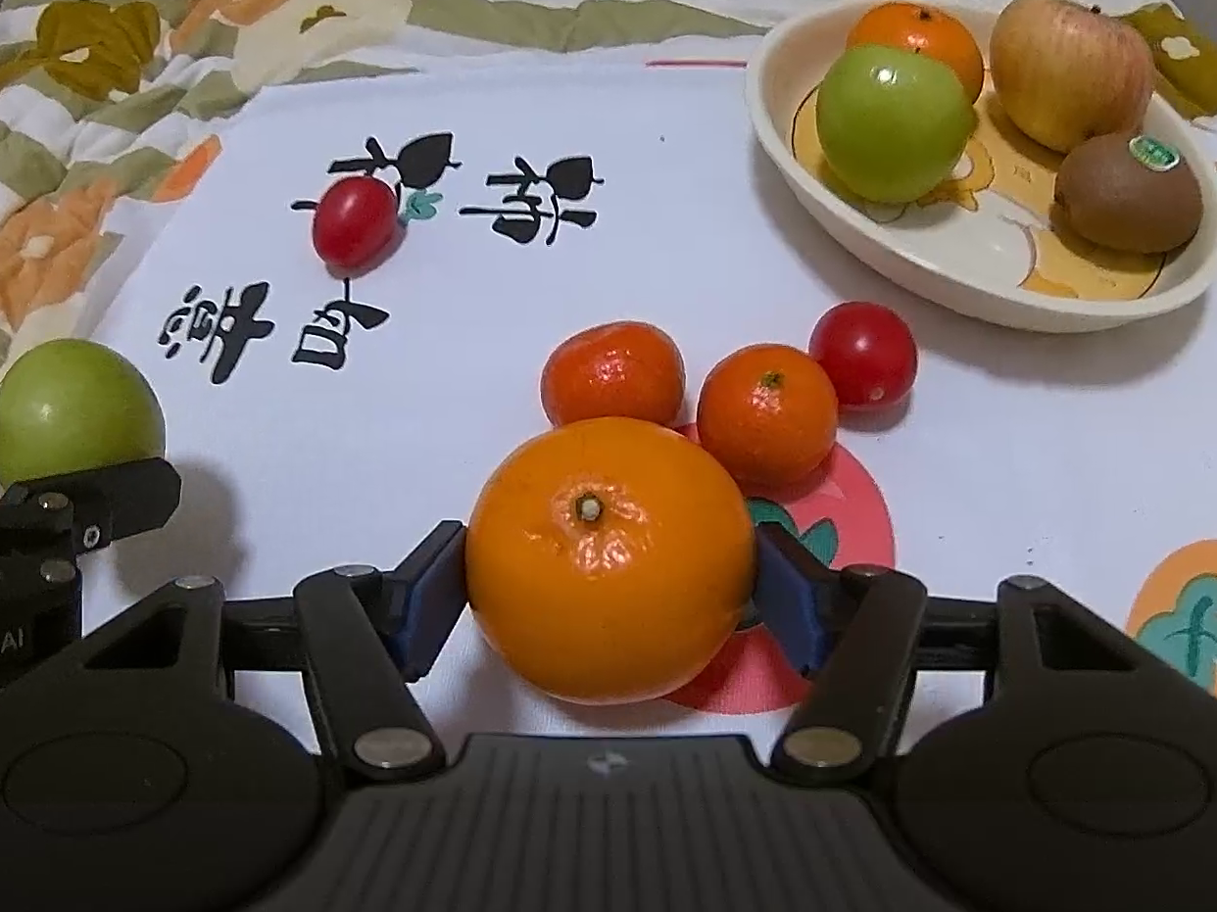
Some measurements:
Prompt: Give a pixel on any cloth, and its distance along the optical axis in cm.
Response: (497, 368), 23 centimetres

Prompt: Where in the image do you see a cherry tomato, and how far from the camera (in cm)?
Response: (864, 356), 19 centimetres

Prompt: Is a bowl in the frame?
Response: yep

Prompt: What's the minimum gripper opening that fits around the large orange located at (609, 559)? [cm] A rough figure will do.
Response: Looks like 5 centimetres.

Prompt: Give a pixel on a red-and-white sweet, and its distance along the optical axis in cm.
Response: I can't answer that: there isn't a red-and-white sweet in the photo.

